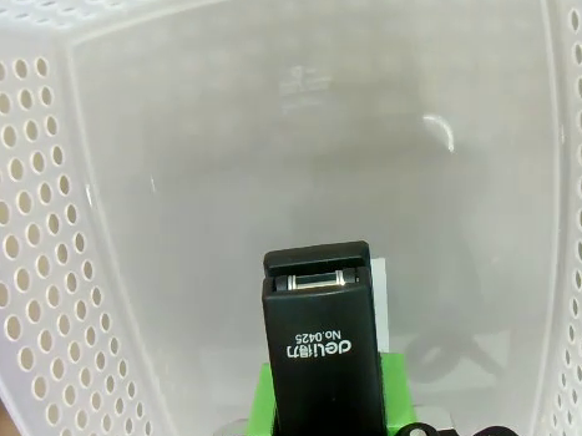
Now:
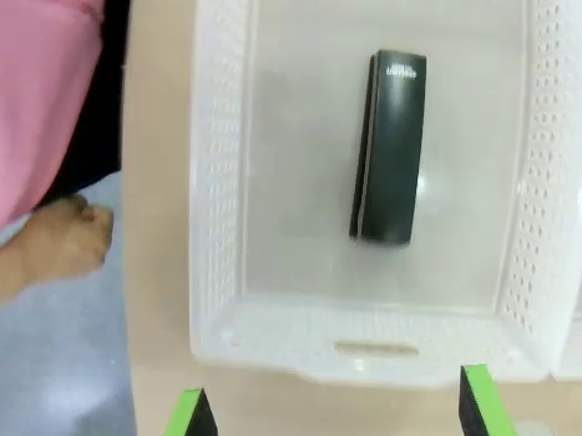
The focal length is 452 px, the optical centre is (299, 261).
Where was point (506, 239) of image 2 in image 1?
[532, 427]
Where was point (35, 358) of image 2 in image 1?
hidden
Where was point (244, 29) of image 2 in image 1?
[81, 240]
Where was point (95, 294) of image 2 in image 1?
hidden
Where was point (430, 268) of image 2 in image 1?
out of view
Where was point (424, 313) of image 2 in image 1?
out of view
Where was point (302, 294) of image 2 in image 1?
out of view
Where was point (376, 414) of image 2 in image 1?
out of view
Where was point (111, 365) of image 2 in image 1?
hidden
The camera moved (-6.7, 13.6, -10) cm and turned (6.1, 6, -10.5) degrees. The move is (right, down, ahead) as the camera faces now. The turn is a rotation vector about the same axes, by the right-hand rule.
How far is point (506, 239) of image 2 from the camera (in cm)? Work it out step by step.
In image 1: (532, 427)
Lens distortion: too large to triangulate
Estimated depth ~ 29.3 cm
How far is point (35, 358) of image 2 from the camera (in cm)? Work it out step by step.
In image 1: hidden, so can't triangulate
Estimated depth ~ 142.5 cm
